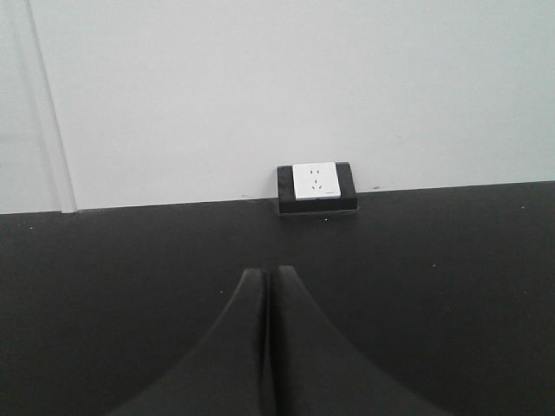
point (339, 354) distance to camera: 76 millimeters
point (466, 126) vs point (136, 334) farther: point (466, 126)
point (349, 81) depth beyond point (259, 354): 721 millimeters
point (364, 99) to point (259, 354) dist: 782 millimeters
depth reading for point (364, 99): 814 millimeters
